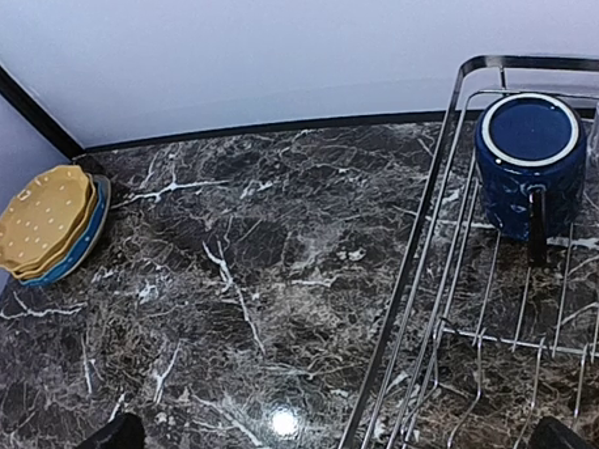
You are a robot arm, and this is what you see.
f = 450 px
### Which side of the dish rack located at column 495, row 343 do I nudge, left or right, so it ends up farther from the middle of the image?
left

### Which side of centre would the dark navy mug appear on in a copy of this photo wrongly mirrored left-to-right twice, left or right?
right

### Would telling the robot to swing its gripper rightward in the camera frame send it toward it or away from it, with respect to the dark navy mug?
toward it

